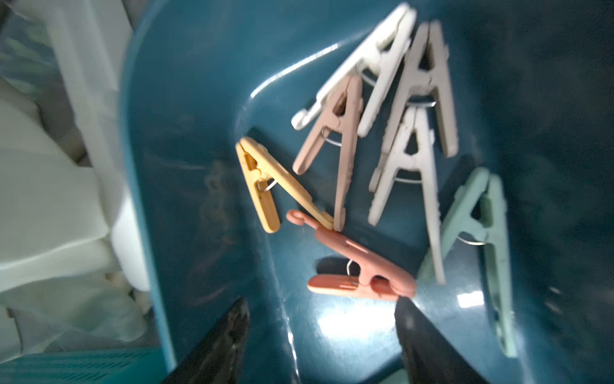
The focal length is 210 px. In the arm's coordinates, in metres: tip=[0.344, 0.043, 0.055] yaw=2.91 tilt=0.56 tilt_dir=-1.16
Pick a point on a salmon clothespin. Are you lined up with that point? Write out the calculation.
Salmon clothespin: at (361, 276)
Spot straight below the gripper: (337, 279)
Error right in the picture ≈ 0.014 m
Error up in the picture ≈ 0.005 m
Picture right, in the arm's axes = (cos(yaw), sin(yaw)) = (cos(2.91), sin(2.91)) = (-0.973, 0.230)
Picture up, in the arm's axes = (-sin(yaw), cos(yaw)) = (-0.230, -0.973)
Move = error right × picture right + error up × picture up = 0.014 × (-0.973, 0.230) + 0.005 × (-0.230, -0.973) = (-0.015, -0.002) m
New position = tip + move = (0.344, 0.043) + (-0.015, -0.002) = (0.329, 0.041) m
Length of the move = √((-0.015)² + (-0.002)²) = 0.015 m
Lined up (within 0.02 m)? 0.015 < 0.02, so yes
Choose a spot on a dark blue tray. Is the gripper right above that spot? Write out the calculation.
Dark blue tray: at (185, 132)
Spot straight below the gripper: (337, 279)
Error right in the picture ≈ -0.079 m
Error up in the picture ≈ 0.078 m
Picture right, in the arm's axes = (cos(yaw), sin(yaw)) = (cos(2.91), sin(2.91)) = (-0.973, 0.230)
Picture up, in the arm's axes = (-sin(yaw), cos(yaw)) = (-0.230, -0.973)
Move = error right × picture right + error up × picture up = -0.079 × (-0.973, 0.230) + 0.078 × (-0.230, -0.973) = (0.059, -0.094) m
New position = tip + move = (0.344, 0.043) + (0.059, -0.094) = (0.403, -0.051) m
Length of the move = √(0.059² + (-0.094)²) = 0.111 m
Lined up (within 0.02 m)? 0.111 ≥ 0.02, so no
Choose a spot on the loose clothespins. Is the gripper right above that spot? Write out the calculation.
Loose clothespins: at (405, 132)
Spot straight below the gripper: (337, 279)
Error right in the picture ≈ 0.035 m
Error up in the picture ≈ 0.075 m
Picture right, in the arm's axes = (cos(yaw), sin(yaw)) = (cos(2.91), sin(2.91)) = (-0.973, 0.230)
Picture up, in the arm's axes = (-sin(yaw), cos(yaw)) = (-0.230, -0.973)
Move = error right × picture right + error up × picture up = 0.035 × (-0.973, 0.230) + 0.075 × (-0.230, -0.973) = (-0.051, -0.065) m
New position = tip + move = (0.344, 0.043) + (-0.051, -0.065) = (0.293, -0.022) m
Length of the move = √((-0.051)² + (-0.065)²) = 0.083 m
Lined up (within 0.02 m)? 0.083 ≥ 0.02, so no
